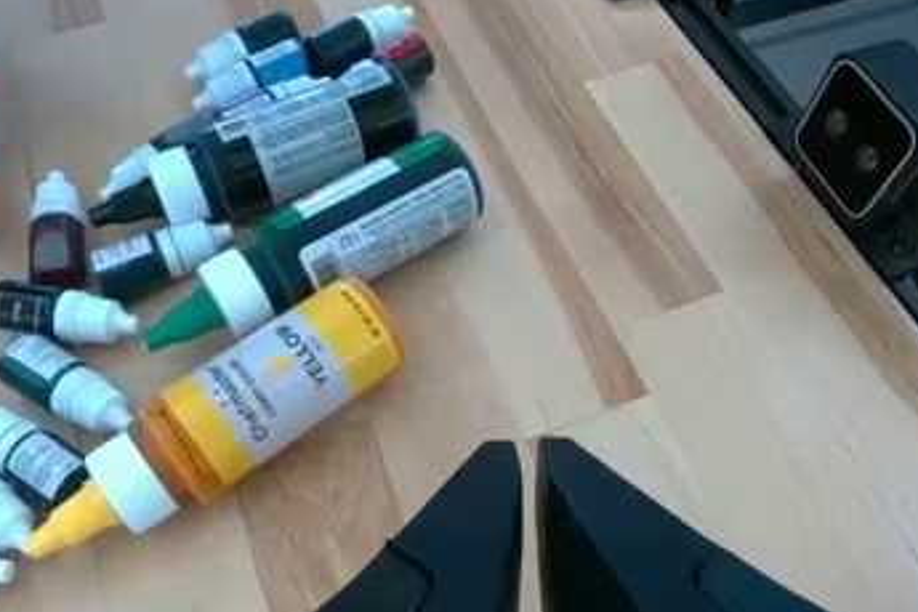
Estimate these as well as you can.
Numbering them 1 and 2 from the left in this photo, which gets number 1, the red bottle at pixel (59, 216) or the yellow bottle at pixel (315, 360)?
The red bottle.
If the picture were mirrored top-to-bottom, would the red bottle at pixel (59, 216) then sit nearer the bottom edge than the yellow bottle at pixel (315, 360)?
Yes.
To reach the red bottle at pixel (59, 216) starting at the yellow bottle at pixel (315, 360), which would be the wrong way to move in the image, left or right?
Right.
